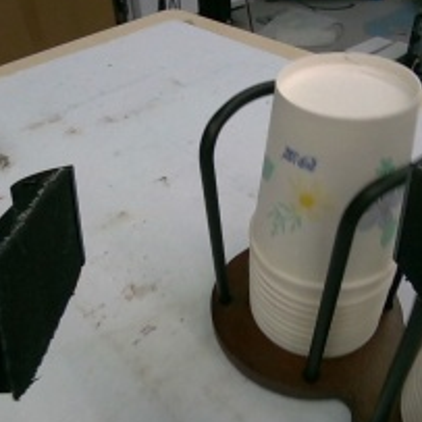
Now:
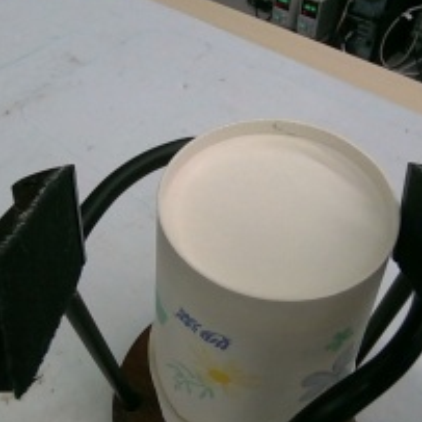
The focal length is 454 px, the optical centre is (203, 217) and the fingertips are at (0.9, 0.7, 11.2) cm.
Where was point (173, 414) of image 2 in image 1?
[264, 272]
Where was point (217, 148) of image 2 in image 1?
[309, 69]
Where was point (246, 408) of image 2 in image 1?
[322, 237]
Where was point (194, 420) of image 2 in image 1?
[279, 269]
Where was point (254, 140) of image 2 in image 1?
[331, 65]
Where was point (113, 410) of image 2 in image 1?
[211, 305]
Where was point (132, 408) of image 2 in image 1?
[226, 303]
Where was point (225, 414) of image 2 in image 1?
[306, 244]
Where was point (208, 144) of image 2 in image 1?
[303, 67]
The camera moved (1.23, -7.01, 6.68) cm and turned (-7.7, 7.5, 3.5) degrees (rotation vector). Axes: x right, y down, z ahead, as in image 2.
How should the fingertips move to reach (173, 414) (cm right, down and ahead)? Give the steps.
In image 1: (264, 272)
Lens distortion: small
Without the rotation = (264, 272) rotated by (7.7, -7.5, -3.5) degrees = (205, 208)
Disparity in y = 208 − 414 = -206 px
Pixels from centre = 208 − 217 = -9 px
Depth = (focal length × move down − pixels from centre × move ahead) ÷ disparity = (454 × (-7.01) − (-9) × 6.68) ÷ (-206) = (-3182.54 − (-60.12)) ÷ (-206) = -3122.42 ÷ (-206) = 15.2 cm
Right of the camera = (x − centre x) × depth ÷ focal length = (173 − 203) × 15.2 ÷ 454 = -1.0 cm
Down from the camera = (y − centre y) × depth ÷ focal length = (414 − 217) × 15.2 ÷ 454 = 6.6 cm
Offset = (right, down, depth) − fingertips = (-1.0, 6.6, 15.2) − (0.9, 0.7, 11.2) = (-1.9, 5.9, 4.0) cm
Between the fingers? no
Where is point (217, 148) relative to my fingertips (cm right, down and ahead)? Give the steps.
In image 1: (309, 69)
Lens distortion: small
Without the rotation = (309, 69) rotated by (7.7, -7.5, -3.5) degrees = (241, -3)
Disparity in y = -3 − 148 = -151 px
Pixels from centre = -3 − 217 = -220 px
Depth = (focal length × move down − pixels from centre × move ahead) ÷ disparity = (454 × (-7.01) − (-220) × 6.68) ÷ (-151) = (-3182.54 − (-1469.6)) ÷ (-151) = -1712.94 ÷ (-151) = 11.3 cm
Right of the camera = (x − centre x) × depth ÷ focal length = (217 − 203) × 11.3 ÷ 454 = 0.3 cm
Down from the camera = (y − centre y) × depth ÷ focal length = (148 − 217) × 11.3 ÷ 454 = -1.7 cm
Offset = (right, down, depth) − fingertips = (0.3, -1.7, 11.3) − (0.9, 0.7, 11.2) = (-0.6, -2.4, 0.1) cm
Between the fingers? no
